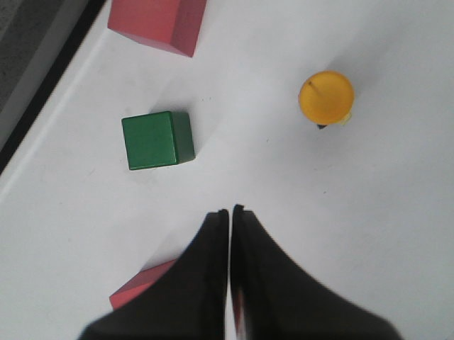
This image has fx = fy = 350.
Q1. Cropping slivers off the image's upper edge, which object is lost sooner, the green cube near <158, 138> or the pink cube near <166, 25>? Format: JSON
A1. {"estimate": "the pink cube"}

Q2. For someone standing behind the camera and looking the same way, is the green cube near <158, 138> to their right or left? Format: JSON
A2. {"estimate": "left"}

